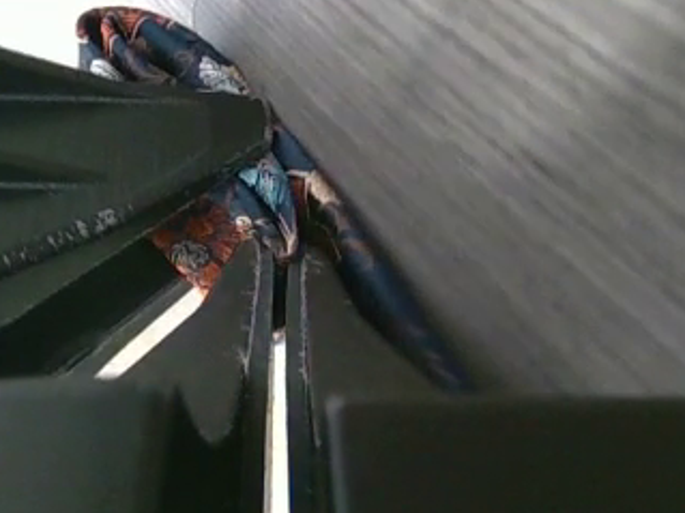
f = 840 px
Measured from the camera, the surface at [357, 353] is 9.5 cm away.
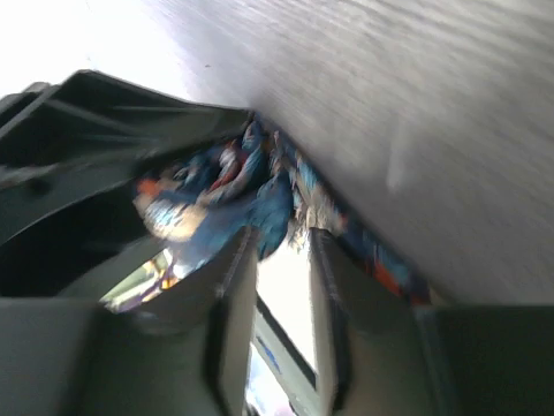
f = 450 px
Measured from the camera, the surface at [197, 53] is 22.3 cm away.
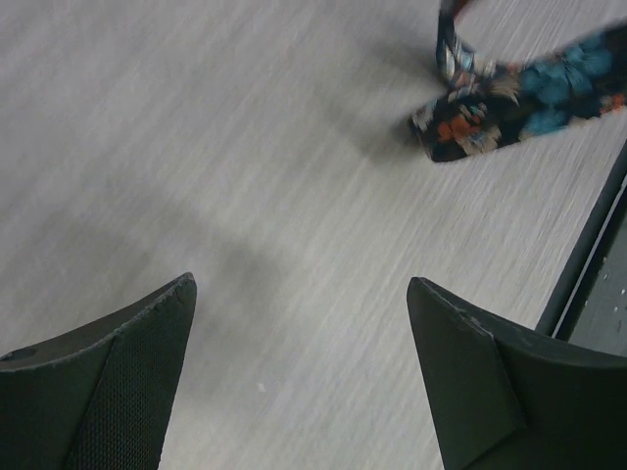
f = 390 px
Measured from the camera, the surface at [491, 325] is 9.5 cm away.
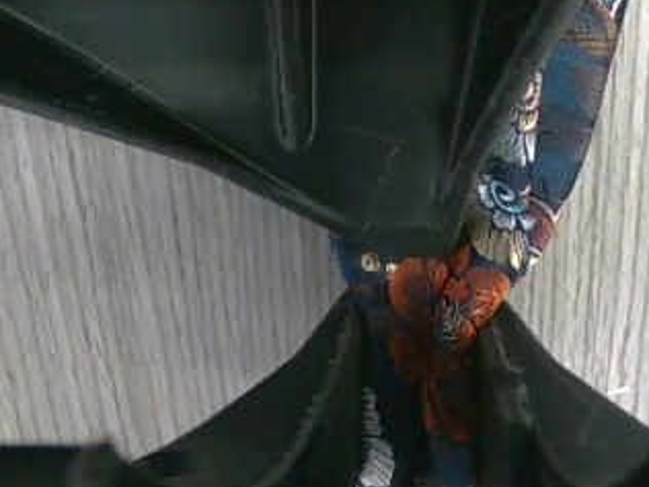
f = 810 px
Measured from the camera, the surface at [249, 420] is 9.0 cm away.
